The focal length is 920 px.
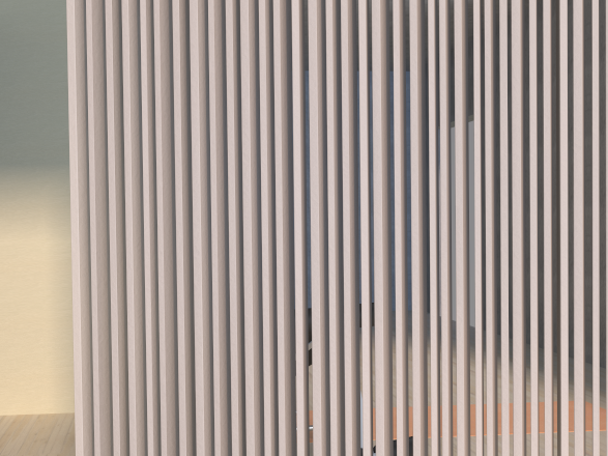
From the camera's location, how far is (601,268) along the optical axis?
6.48 meters

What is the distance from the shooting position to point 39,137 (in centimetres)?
497

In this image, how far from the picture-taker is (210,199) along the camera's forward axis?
1629 millimetres

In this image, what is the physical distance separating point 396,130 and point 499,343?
6398 mm

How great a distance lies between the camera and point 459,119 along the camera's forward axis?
65.7 inches

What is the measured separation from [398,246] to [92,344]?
57cm

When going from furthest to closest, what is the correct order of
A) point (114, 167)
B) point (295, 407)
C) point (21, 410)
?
point (21, 410), point (295, 407), point (114, 167)

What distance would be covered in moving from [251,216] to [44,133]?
12.0ft

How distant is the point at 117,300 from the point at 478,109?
725 millimetres

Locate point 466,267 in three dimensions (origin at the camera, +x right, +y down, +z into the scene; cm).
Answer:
(30, 7, 170)

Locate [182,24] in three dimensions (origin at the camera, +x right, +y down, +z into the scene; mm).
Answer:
(-211, -354, 1601)

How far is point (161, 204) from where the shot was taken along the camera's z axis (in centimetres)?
158

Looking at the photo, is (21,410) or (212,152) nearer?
(212,152)

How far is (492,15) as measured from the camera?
66.8 inches

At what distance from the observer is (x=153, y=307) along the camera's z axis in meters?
1.59

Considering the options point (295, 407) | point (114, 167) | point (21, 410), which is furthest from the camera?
point (21, 410)

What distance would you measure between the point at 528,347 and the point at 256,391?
20.4ft

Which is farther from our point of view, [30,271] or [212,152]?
[30,271]

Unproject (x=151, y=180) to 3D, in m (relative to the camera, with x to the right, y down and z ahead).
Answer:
(-0.26, -0.08, 1.59)

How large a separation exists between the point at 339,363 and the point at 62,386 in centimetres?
367

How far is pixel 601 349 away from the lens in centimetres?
649

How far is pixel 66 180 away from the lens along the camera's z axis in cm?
499

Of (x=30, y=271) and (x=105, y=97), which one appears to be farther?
(x=30, y=271)
